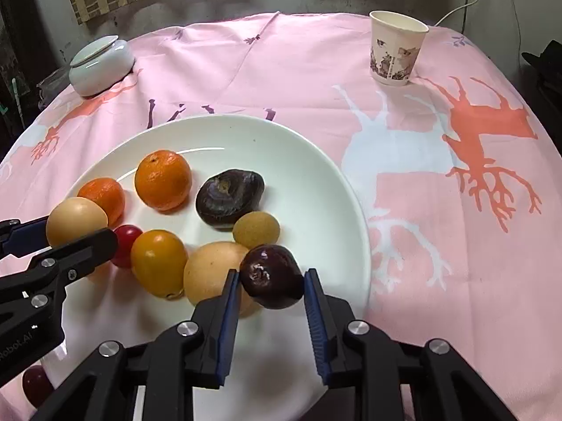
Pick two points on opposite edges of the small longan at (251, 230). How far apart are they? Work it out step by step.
Actual span ≈ 2.9 cm
Edge pixels: (233, 235), (279, 223)
Apparent span = √((279 − 233)² + (235 − 223)²) = 48 px
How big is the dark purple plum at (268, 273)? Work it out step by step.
Actual span ≈ 3.1 cm
Edge pixels: (255, 247), (286, 307)
Apparent span = √((286 − 255)² + (307 − 247)²) = 68 px
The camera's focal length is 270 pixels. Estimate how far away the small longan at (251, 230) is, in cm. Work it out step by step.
Depth = focal length × actual span / apparent span = 270 × 2.9 / 48 = 16.3 cm
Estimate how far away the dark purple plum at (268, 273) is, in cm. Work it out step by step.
Depth = focal length × actual span / apparent span = 270 × 3.1 / 68 = 12.3 cm
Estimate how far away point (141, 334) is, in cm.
15.2
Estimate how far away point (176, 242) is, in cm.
15.7
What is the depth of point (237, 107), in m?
0.289
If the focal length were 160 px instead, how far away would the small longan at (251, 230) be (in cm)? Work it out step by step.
Depth = focal length × actual span / apparent span = 160 × 2.9 / 48 = 9.7 cm
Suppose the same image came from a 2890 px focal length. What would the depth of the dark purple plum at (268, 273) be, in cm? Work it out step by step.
Depth = focal length × actual span / apparent span = 2890 × 3.1 / 68 = 131.8 cm
